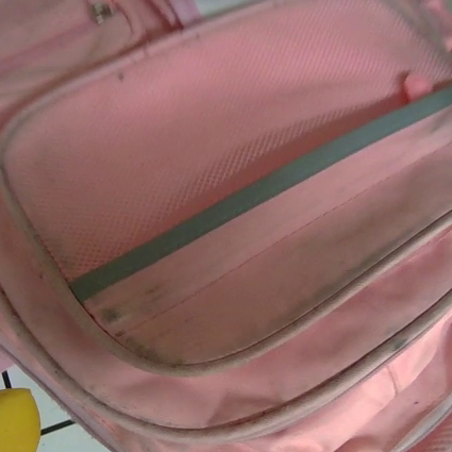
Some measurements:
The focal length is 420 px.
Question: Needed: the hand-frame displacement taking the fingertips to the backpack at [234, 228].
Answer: Left 0.5 cm, up 0.5 cm, forward 9.5 cm.

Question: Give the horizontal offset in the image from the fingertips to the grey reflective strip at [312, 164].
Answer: Right 2.9 cm.

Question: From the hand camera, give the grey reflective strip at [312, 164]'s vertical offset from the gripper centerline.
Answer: Up 2.7 cm.

